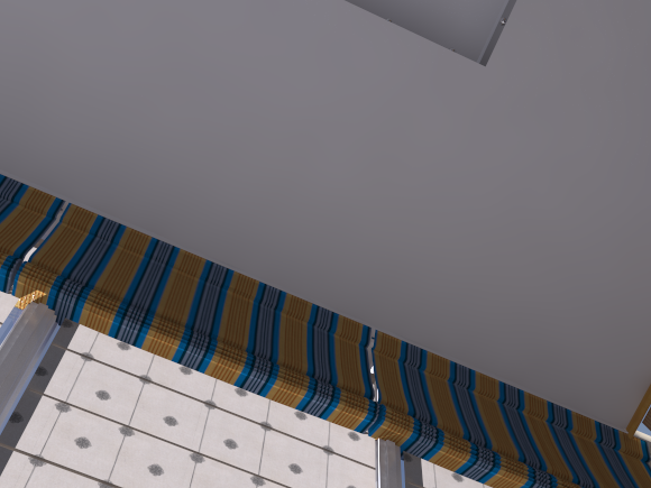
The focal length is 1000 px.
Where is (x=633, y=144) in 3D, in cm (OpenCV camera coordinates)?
(145, -47, 474)

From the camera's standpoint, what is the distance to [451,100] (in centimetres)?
464

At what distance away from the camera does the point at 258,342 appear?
13.7 feet

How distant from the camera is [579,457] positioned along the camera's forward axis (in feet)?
15.0

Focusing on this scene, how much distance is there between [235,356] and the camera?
3.91m

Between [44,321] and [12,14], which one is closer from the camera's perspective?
[44,321]

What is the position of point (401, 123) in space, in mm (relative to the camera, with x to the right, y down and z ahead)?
(348, -550, 4643)

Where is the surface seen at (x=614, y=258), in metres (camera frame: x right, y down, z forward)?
(1.40, 0.07, 4.84)

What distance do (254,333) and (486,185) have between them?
1336 mm

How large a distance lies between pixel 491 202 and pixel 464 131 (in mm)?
359

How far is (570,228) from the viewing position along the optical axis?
15.7ft

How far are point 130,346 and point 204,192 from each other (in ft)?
3.22

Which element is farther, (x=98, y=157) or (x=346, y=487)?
(x=98, y=157)

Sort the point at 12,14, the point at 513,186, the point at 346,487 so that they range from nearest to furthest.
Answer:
the point at 346,487, the point at 12,14, the point at 513,186

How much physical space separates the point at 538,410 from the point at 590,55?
1683 millimetres

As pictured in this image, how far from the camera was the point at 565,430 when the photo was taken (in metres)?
4.81

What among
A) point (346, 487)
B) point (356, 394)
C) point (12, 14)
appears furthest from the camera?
point (12, 14)

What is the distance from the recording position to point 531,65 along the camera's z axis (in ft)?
15.2

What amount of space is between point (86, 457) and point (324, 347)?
146cm

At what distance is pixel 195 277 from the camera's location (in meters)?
4.55

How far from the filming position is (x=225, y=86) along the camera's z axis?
456 cm

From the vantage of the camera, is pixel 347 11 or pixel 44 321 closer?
pixel 44 321

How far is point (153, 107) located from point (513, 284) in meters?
1.89
